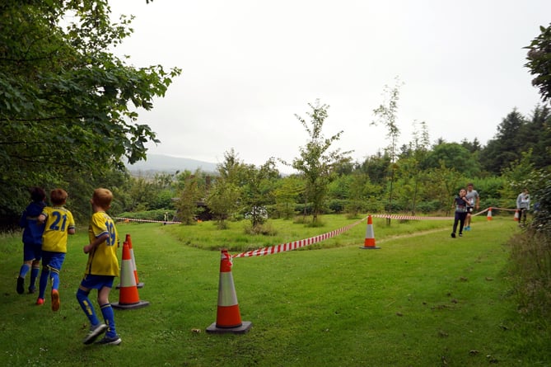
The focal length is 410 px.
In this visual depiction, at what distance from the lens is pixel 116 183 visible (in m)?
31.1

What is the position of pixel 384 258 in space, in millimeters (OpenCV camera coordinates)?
(2812, 1939, 10539)

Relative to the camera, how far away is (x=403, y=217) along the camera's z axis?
1983 cm

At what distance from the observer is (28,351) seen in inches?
193

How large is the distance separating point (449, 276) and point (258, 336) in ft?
14.4

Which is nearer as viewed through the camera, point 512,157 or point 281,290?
point 281,290

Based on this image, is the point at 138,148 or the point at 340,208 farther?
the point at 340,208

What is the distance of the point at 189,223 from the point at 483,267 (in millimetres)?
22798

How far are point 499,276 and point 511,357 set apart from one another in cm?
363

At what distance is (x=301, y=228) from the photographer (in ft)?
68.7

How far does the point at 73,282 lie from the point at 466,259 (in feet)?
29.4

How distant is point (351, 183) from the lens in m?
33.7

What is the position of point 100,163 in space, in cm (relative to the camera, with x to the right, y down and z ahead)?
(-357, -40, 828)

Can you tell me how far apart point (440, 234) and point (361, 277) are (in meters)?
9.00

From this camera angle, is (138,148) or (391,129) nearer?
(138,148)

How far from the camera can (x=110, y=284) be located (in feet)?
16.8

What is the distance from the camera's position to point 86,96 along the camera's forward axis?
5672 millimetres

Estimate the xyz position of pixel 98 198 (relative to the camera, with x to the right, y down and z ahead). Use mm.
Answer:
(-2198, 184, 5059)

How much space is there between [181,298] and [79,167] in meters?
3.48

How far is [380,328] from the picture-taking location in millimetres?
5398

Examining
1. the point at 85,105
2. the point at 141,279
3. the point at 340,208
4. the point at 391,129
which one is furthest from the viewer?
the point at 340,208

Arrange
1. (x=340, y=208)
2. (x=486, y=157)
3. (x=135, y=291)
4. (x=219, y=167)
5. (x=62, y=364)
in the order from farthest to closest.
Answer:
1. (x=486, y=157)
2. (x=340, y=208)
3. (x=219, y=167)
4. (x=135, y=291)
5. (x=62, y=364)

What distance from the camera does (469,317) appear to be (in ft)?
18.1
